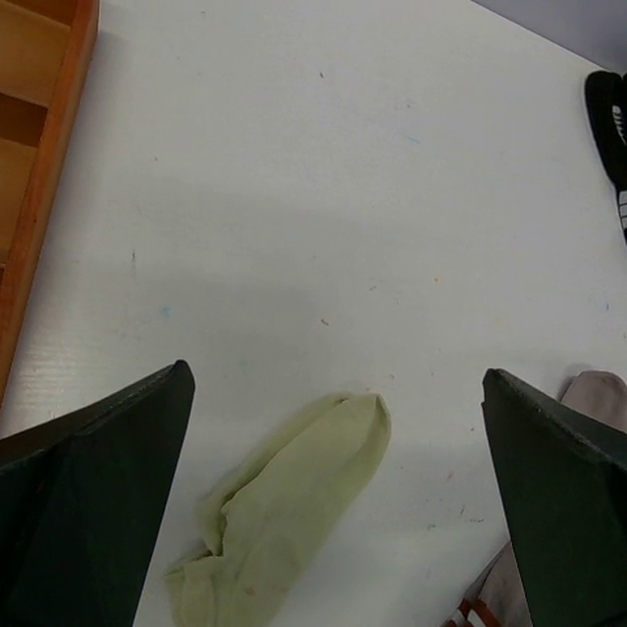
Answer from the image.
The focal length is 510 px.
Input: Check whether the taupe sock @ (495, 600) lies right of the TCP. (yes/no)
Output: Yes
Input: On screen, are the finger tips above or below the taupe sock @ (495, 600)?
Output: Above
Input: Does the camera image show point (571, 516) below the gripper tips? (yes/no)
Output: Yes
